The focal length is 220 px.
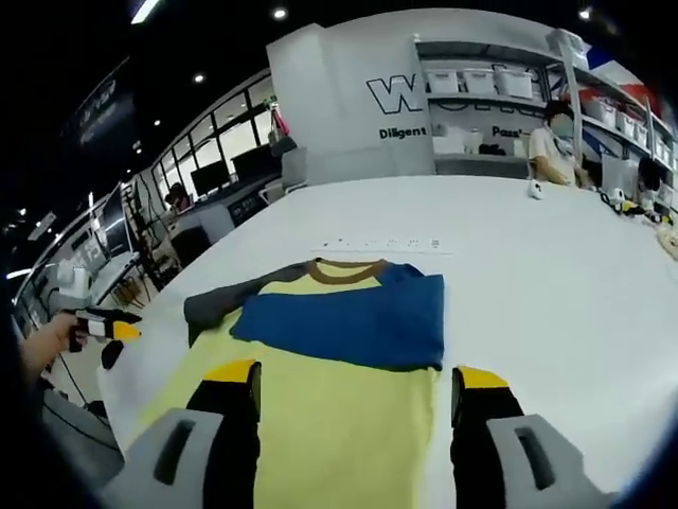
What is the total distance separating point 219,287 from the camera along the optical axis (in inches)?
15.90

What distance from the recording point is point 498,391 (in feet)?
0.23

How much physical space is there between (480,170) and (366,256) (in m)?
2.21

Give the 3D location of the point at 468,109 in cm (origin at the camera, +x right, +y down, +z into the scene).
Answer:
(126.3, -168.4, 173.8)

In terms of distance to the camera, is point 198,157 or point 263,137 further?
point 198,157

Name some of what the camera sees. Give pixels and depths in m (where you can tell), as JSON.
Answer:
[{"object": "blue band", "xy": [355, 318]}, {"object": "grey sleeve", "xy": [217, 305], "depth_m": 0.342}, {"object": "person", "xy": [553, 143]}, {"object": "shirt", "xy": [339, 339], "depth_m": 0.256}, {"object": "brown collar", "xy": [346, 271], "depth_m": 0.373}]

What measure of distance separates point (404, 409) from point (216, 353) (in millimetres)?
263

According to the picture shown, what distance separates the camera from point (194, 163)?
371.7 centimetres

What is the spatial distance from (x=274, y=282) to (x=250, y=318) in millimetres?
89

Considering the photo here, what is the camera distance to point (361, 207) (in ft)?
2.12

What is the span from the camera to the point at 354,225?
543mm

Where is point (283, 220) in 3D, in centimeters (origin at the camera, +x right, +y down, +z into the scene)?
(-22.7, -14.9, 70.3)

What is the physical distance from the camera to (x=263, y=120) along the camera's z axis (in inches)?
114.08

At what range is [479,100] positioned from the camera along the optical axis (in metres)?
1.41

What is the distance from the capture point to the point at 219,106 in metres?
2.83

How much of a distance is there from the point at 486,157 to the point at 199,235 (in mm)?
3002

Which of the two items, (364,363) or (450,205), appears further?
(450,205)

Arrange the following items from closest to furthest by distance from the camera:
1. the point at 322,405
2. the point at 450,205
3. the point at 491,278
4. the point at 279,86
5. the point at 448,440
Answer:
1. the point at 448,440
2. the point at 322,405
3. the point at 491,278
4. the point at 450,205
5. the point at 279,86
